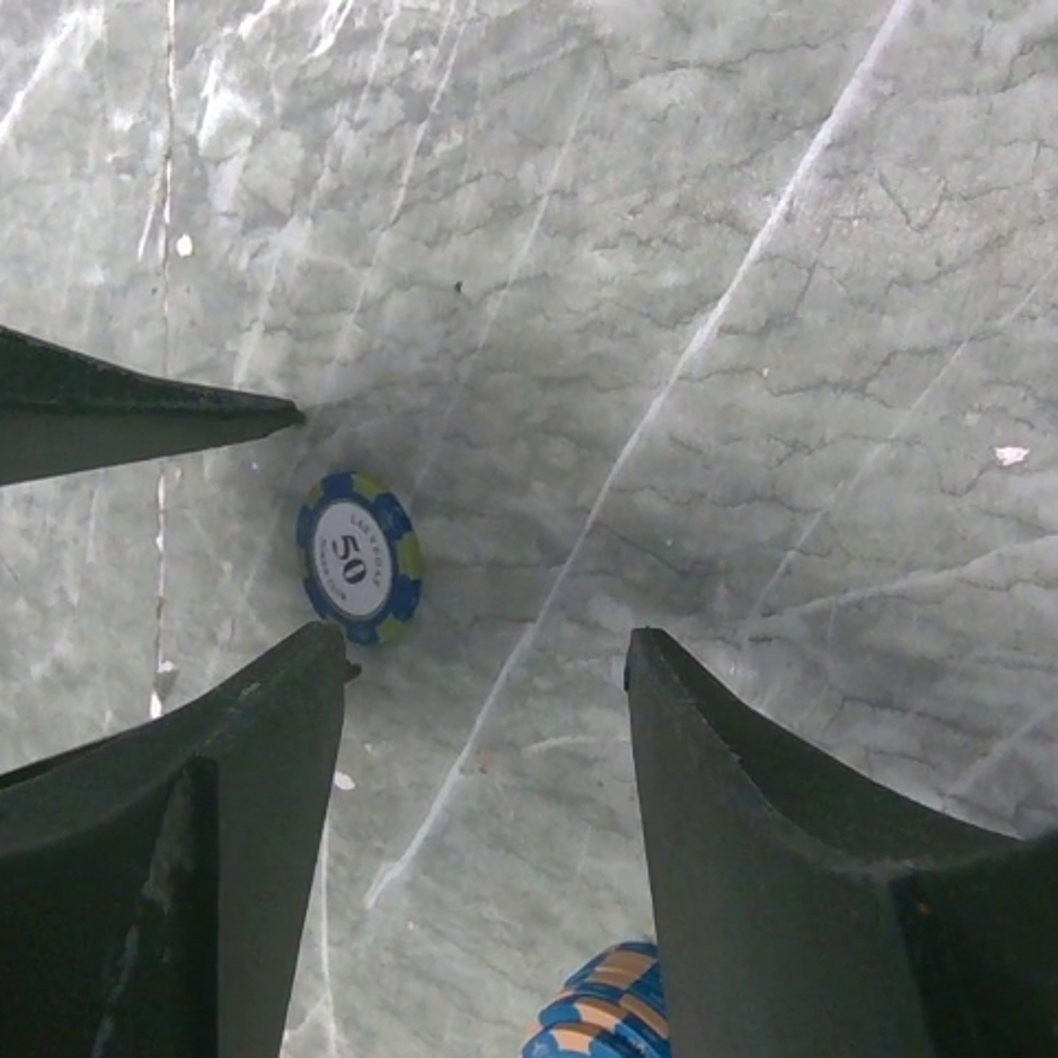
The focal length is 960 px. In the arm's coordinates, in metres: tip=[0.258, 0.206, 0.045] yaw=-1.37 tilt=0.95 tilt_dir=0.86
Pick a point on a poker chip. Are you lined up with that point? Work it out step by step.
Poker chip: pixel (360, 549)
Where the gripper would land, going straight down: (617, 599)
Offset right in the image ≈ -0.068 m
Offset up in the image ≈ 0.001 m
Image right, in the arm's axes = (cos(yaw), sin(yaw)) = (cos(-1.37), sin(-1.37)) = (0.199, -0.980)
Image up, in the arm's axes = (-sin(yaw), cos(yaw)) = (0.980, 0.199)
Move = offset right × image right + offset up × image up = -0.068 × (0.199, -0.980) + 0.001 × (0.980, 0.199) = (-0.013, 0.067) m
Goal = tip + move = (0.258, 0.206) + (-0.013, 0.067) = (0.245, 0.273) m
Distance to move = √((-0.013)² + 0.067²) = 0.068 m
Lined up (within 0.02 m)? 0.068 ≥ 0.02, so no
